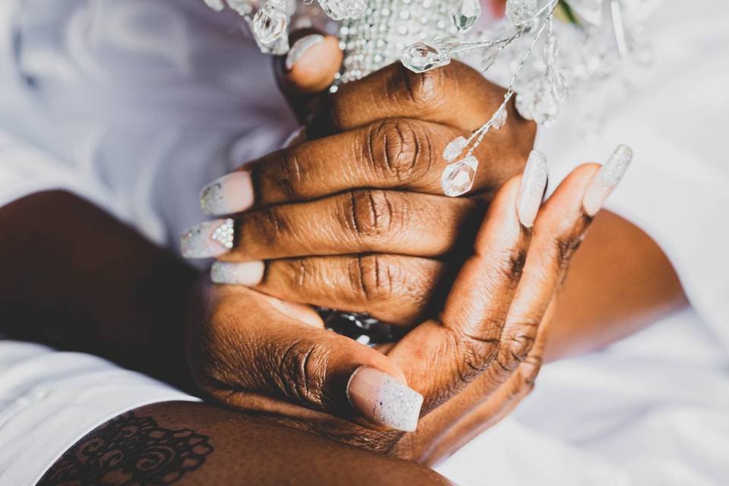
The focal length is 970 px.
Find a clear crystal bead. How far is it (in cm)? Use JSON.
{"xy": [424, 58], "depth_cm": 27.1}
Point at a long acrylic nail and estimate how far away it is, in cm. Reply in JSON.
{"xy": [531, 188], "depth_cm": 28.7}
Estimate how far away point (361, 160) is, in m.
0.305
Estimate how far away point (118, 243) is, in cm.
40.8
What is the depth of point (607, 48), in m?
0.369
